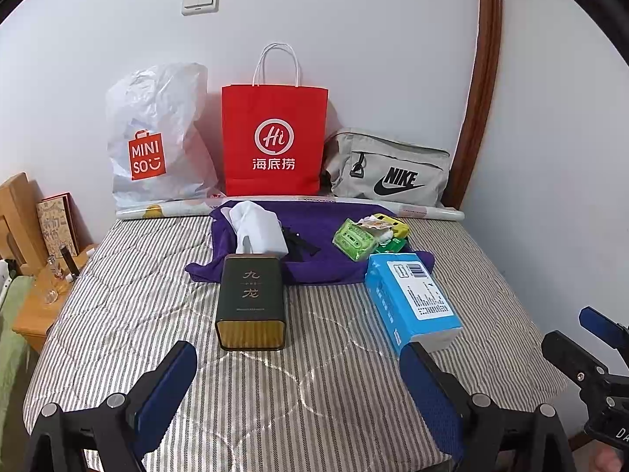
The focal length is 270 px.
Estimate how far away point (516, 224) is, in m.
0.556
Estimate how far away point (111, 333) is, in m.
0.311
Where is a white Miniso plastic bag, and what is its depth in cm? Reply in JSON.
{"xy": [155, 141], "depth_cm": 44.0}
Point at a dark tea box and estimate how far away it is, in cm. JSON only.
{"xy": [253, 303], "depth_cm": 30.3}
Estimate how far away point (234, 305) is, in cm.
30.0
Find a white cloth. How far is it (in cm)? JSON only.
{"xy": [255, 227], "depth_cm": 41.5}
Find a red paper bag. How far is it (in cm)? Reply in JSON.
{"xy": [275, 137], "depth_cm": 53.6}
